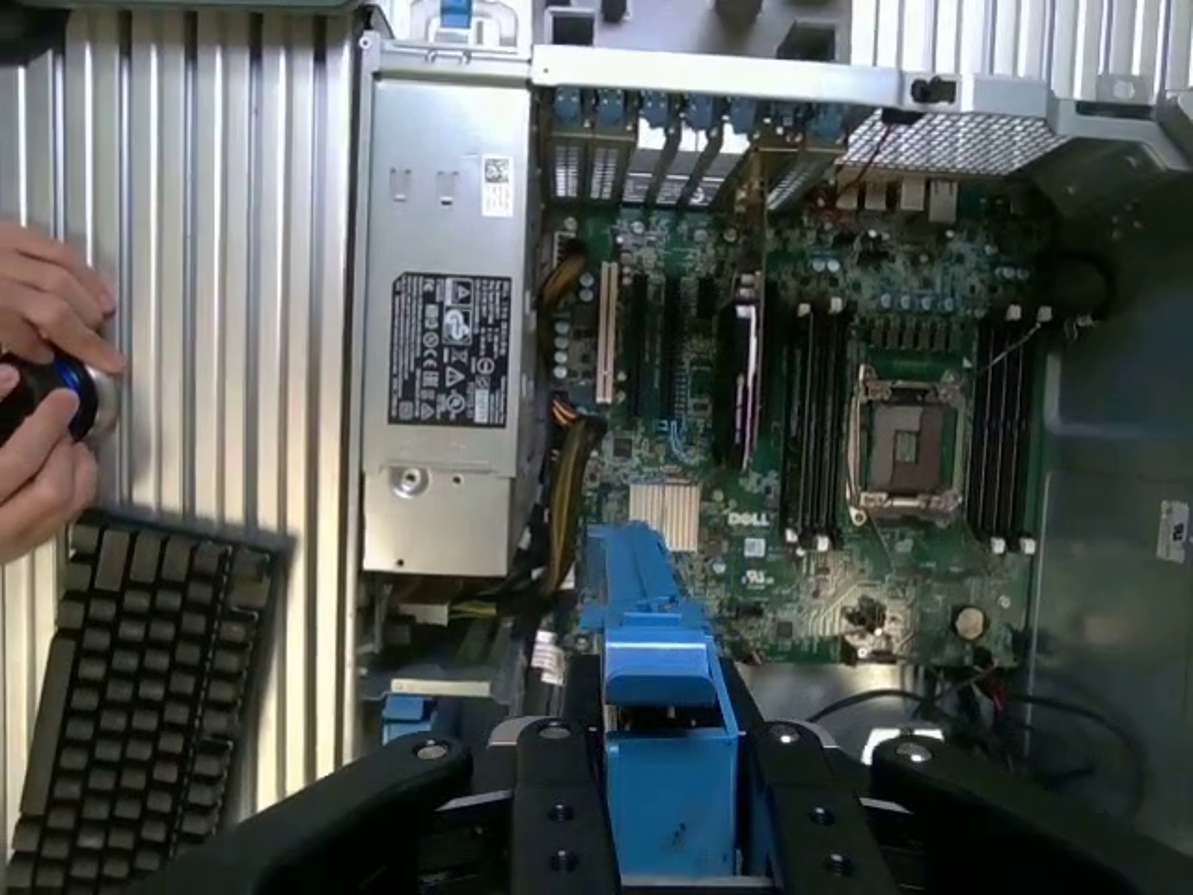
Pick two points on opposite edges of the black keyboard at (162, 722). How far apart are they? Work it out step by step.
Actual size ≈ 12.1 cm
Edges: (41, 699), (241, 737)
Apparent size = sqrt((241 - 41)^2 + (737 - 699)^2) = 204 px
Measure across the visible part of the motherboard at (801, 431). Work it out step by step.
Actual size ≈ 29.0 cm
Edges: (799, 212), (805, 661)
Apparent size = sqrt((805 - 799)^2 + (661 - 212)^2) = 449 px
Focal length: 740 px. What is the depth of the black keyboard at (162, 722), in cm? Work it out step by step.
Distance = focal length * actual size / apparent size = 740 * 12.1 / 204 = 43.9 cm
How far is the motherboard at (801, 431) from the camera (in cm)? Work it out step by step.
Distance = focal length * actual size / apparent size = 740 * 29.0 / 449 = 47.8 cm
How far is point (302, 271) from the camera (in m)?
0.477
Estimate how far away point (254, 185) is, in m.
0.475
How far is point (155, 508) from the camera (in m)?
0.480
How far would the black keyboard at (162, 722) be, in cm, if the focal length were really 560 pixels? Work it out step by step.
Distance = focal length * actual size / apparent size = 560 * 12.1 / 204 = 33.2 cm
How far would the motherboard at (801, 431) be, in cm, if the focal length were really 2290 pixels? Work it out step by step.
Distance = focal length * actual size / apparent size = 2290 * 29.0 / 449 = 147.9 cm
